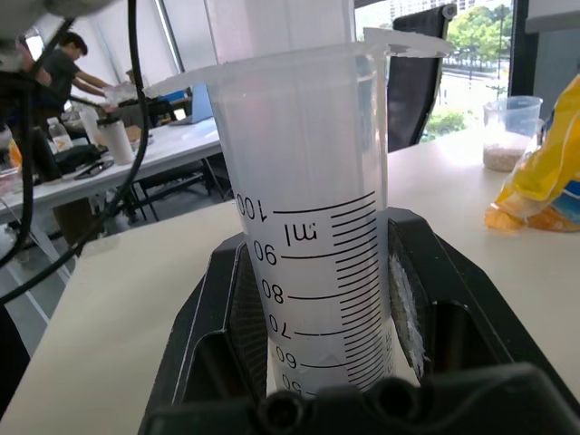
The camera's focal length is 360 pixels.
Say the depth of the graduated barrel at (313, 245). 6.9 cm
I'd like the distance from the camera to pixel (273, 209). 6.8 cm
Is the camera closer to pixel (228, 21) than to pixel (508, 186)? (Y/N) Y
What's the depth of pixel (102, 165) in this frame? 114.0 cm
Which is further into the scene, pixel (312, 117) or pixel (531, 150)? pixel (531, 150)
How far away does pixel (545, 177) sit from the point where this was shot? 31.0 cm
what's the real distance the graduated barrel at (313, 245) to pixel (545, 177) 33.0 cm
